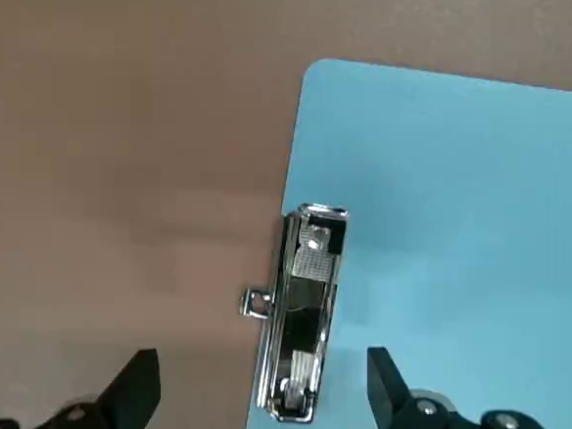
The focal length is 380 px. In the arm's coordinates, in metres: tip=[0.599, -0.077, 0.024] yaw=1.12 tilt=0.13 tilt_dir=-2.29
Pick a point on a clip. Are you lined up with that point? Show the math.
Clip: pixel (303, 311)
Spot straight below the gripper: (271, 341)
Offset right in the picture ≈ 0.014 m
Offset up in the picture ≈ 0.015 m
Picture right, in the arm's axes = (cos(yaw), sin(yaw)) = (cos(1.12), sin(1.12)) = (0.436, 0.900)
Picture up, in the arm's axes = (-sin(yaw), cos(yaw)) = (-0.900, 0.436)
Move = offset right × picture right + offset up × picture up = 0.014 × (0.436, 0.900) + 0.015 × (-0.900, 0.436) = (-0.007, 0.019) m
Target = tip + move = (0.599, -0.077) + (-0.007, 0.019) = (0.592, -0.058) m
Length of the move = √((-0.007)² + 0.019²) = 0.02025 m
Lined up (within 0.02 m)? 0.02025 ≥ 0.02, so no
